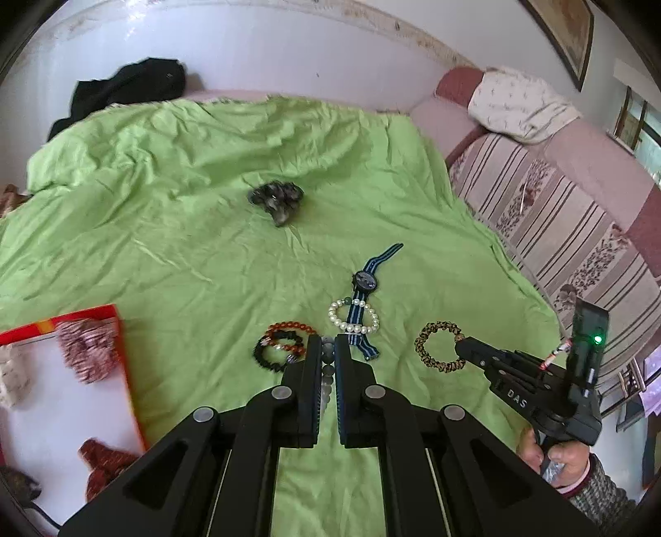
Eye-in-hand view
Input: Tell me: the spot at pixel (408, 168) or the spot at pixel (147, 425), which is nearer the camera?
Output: the spot at pixel (147, 425)
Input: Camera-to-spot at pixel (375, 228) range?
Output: approx. 0.510 meters
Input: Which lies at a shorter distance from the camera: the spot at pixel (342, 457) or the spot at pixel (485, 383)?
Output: the spot at pixel (342, 457)
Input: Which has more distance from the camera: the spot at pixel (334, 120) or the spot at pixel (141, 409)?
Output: the spot at pixel (334, 120)
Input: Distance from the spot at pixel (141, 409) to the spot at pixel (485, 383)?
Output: approx. 0.444 meters
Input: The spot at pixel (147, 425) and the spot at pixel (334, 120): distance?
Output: approx. 0.651 meters
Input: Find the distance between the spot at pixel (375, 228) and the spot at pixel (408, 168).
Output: approx. 0.190 meters
